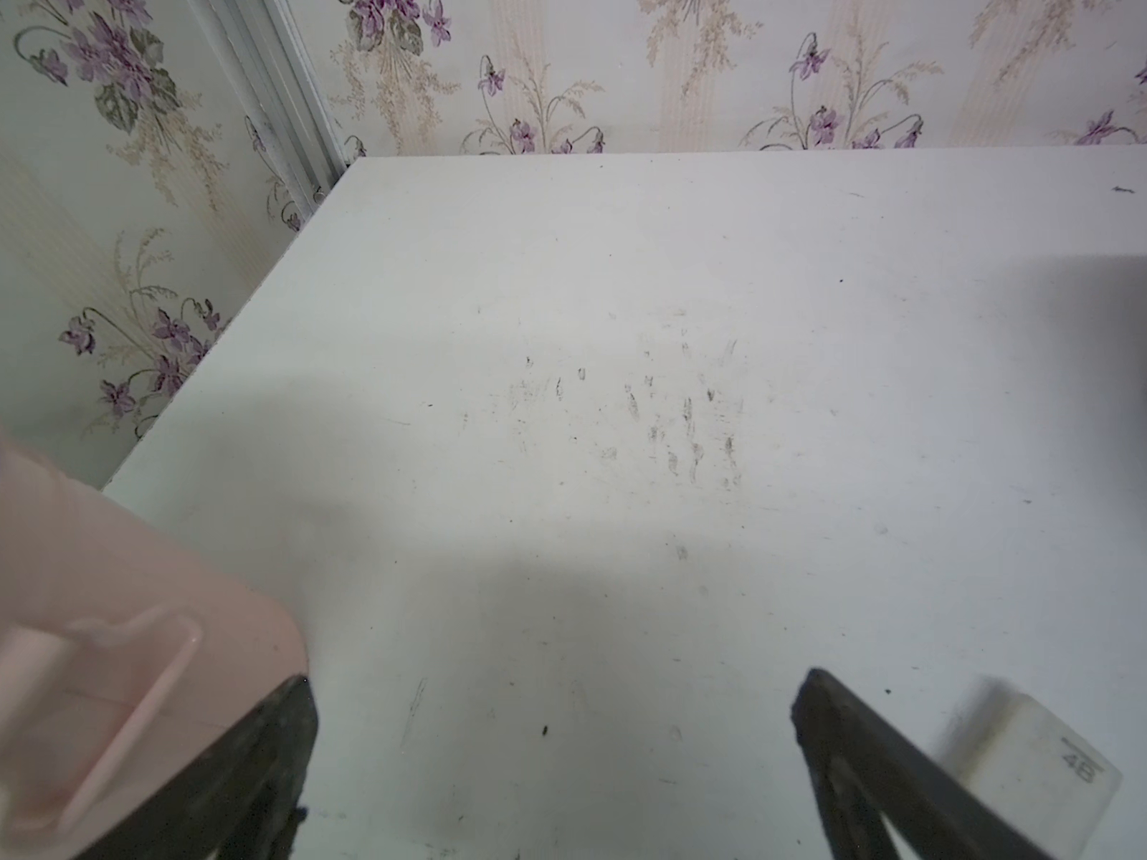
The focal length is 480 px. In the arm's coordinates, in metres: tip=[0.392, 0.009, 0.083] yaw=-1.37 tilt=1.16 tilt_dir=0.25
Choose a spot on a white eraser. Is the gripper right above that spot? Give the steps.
White eraser: at (1030, 766)
Spot straight below the gripper: (589, 754)
Gap right in the image ~ 0.128 m
Gap up in the image ~ -0.005 m
Image right, in the arm's axes = (cos(yaw), sin(yaw)) = (cos(-1.37), sin(-1.37)) = (0.199, -0.980)
Image up, in the arm's axes = (-sin(yaw), cos(yaw)) = (0.980, 0.199)
Move = gap right * image right + gap up * image up = 0.128 * (0.199, -0.980) + (-0.005) * (0.980, 0.199) = (0.021, -0.126) m
Target = tip + move = (0.392, 0.009) + (0.021, -0.126) = (0.413, -0.117) m
Length of the move = sqrt(0.021**2 + (-0.126)**2) = 0.128 m
Lined up (within 0.02 m)? 0.128 >= 0.02, so no
